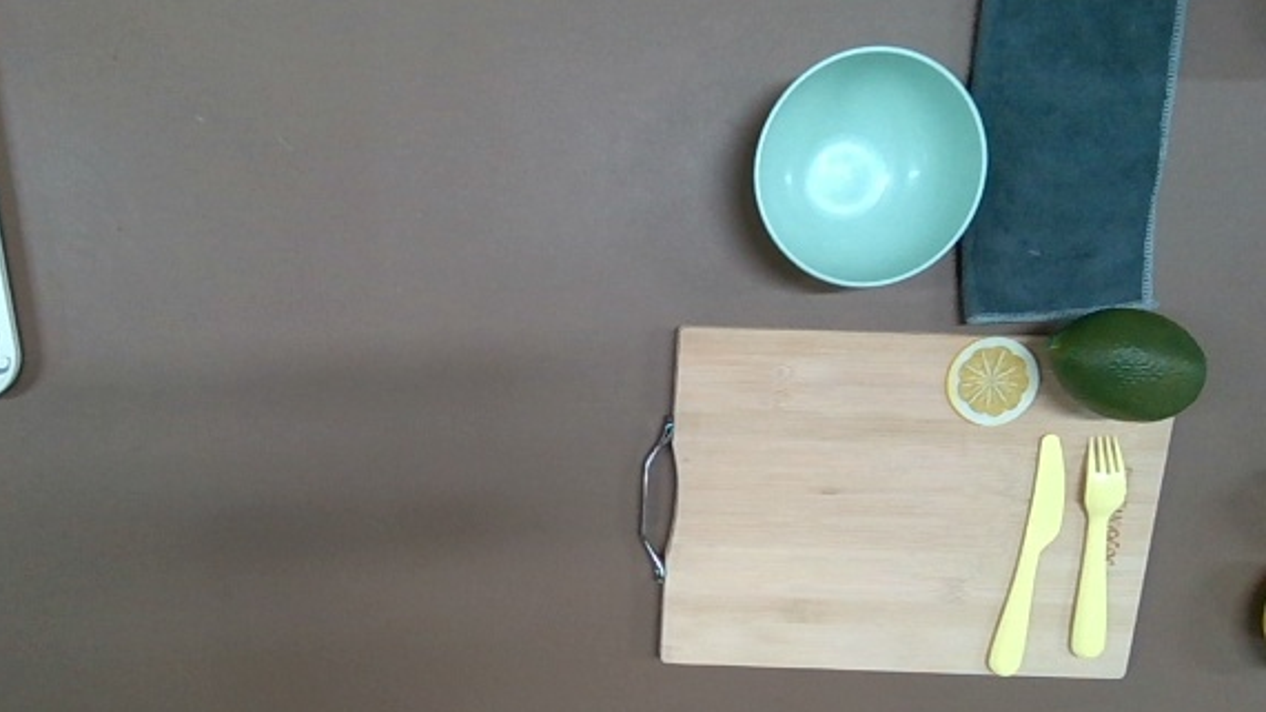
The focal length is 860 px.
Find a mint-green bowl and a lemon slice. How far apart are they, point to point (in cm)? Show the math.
Mint-green bowl: pixel (870, 160), depth: about 53.0 cm
Lemon slice: pixel (992, 380), depth: about 55.5 cm
Offset across the image: about 16.1 cm
Depth offset = 55.5 - 53.0 = 2.5 cm
Total distance = sqrt(offset across the image^2 + depth offset^2) = sqrt(16.1^2 + 2.5^2) = 16.3 cm
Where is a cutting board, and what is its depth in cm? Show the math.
Location: (850, 526)
Opposite edges: (677, 493), (1156, 512)
Apparent span = sqrt((1156 - 677)^2 + (512 - 493)^2) = 479 px
Real span: about 32.4 cm
Distance from the camera = focal length * real span / apparent span = 860 * 32.4 / 479 = 58.2 cm
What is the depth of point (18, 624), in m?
0.622
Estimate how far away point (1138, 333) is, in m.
0.494
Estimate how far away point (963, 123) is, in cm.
49.2
